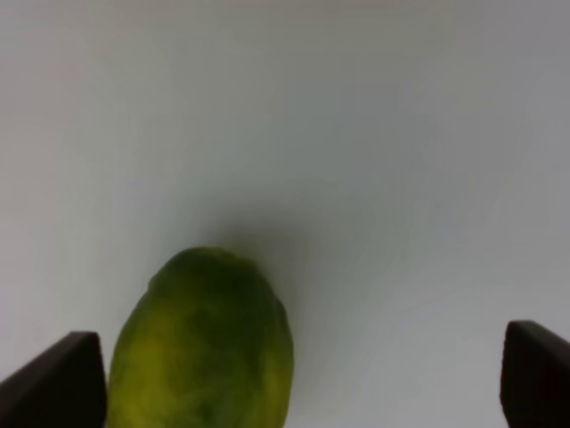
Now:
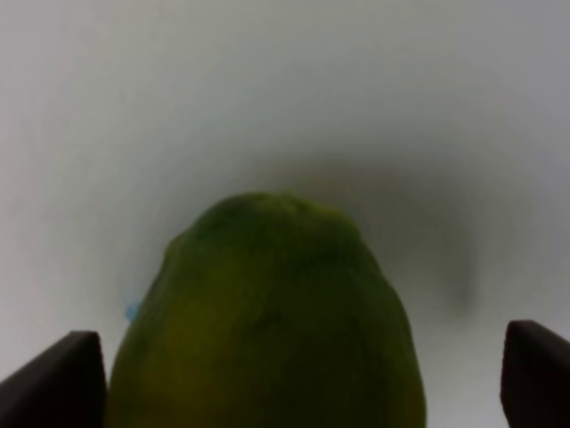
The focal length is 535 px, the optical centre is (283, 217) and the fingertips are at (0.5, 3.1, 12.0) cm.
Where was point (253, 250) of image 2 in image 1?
[193, 275]
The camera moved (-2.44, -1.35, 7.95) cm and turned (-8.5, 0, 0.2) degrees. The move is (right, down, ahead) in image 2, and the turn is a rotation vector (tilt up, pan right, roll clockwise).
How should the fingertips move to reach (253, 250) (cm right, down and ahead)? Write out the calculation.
Match in image 1: (193, 275)
Lens distortion: small
Without the rotation = (193, 275) rotated by (8.5, 0, -0.2) degrees = (194, 196)
Parallax in x = 194 - 253 = -59 px
Pixels from centre = 194 - 283 = -89 px
Depth = (focal length · move right - pixels from centre · move ahead) / parallax = (535 · (-2.44) - (-89) · 7.95) / (-59) = (-1305.4 - (-707.55)) / (-59) = -597.85 / (-59) = 10.1 cm
Right of the camera = (x - centre x) · depth / focal length = (253 - 283) · 10.1 / 535 = -0.6 cm
Down from the camera = (y - centre y) · depth / focal length = (250 - 217) · 10.1 / 535 = 0.6 cm
Offset = (right, down, depth) - fingertips = (-0.6, 0.6, 10.1) - (0.5, 3.1, 12.0) = (-1.1, -2.5, -1.9) cm
Is that point where the fingertips would close? no
